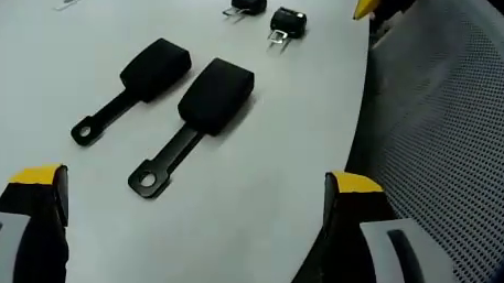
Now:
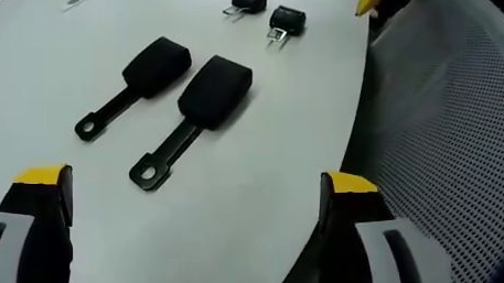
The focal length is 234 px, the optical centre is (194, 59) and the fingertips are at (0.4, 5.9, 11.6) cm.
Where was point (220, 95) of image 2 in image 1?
[221, 99]
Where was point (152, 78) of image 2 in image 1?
[151, 81]
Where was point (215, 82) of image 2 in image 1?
[216, 85]
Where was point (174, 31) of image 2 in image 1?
[173, 32]
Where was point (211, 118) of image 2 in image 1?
[212, 122]
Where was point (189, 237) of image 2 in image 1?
[189, 244]
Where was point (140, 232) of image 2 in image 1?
[139, 240]
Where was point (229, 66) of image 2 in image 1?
[231, 69]
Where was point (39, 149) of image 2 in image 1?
[35, 150]
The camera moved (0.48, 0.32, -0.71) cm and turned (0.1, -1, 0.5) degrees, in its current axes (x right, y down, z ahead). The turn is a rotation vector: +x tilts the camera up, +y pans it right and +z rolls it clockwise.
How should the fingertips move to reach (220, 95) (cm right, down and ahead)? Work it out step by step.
In image 1: (221, 99)
Lens distortion: small
With the camera's turn undone = (221, 99) rotated by (-0.1, 1, -0.5) degrees = (226, 99)
Parallax in x = 226 - 220 = 6 px, too small to triangulate
Estimated depth: about 21.8 cm
Right of the camera = (x - centre x) * depth / focal length = (220 - 194) * 21.8 / 234 = 2.4 cm
Down from the camera = (y - centre y) * depth / focal length = (95 - 59) * 21.8 / 234 = 3.4 cm
From the fingertips = (right, down, depth) - fingertips = (2.4, 3.4, 21.8) - (0.4, 5.9, 11.6) = (2.0, -2.5, 10.2) cm
Between the fingers? no
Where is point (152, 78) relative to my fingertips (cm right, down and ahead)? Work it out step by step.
In image 1: (151, 81)
Lens distortion: small
With the camera's turn undone = (151, 81) rotated by (-0.1, 1, -0.5) degrees = (155, 82)
Parallax in y = 82 - 78 = 4 px, too small to triangulate
Estimated depth: about 25.5 cm
Right of the camera = (x - centre x) * depth / focal length = (152 - 194) * 25.5 / 234 = -4.6 cm
Down from the camera = (y - centre y) * depth / focal length = (78 - 59) * 25.5 / 234 = 2.1 cm
From the fingertips = (right, down, depth) - fingertips = (-4.6, 2.1, 25.5) - (0.4, 5.9, 11.6) = (-5.0, -3.8, 13.9) cm
Between the fingers? no
